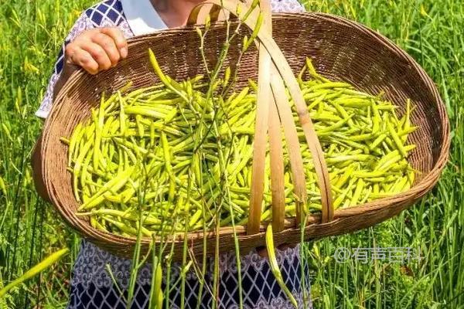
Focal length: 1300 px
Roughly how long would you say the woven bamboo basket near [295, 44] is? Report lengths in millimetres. 590 mm
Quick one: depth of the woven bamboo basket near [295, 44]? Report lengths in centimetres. 200.8 cm
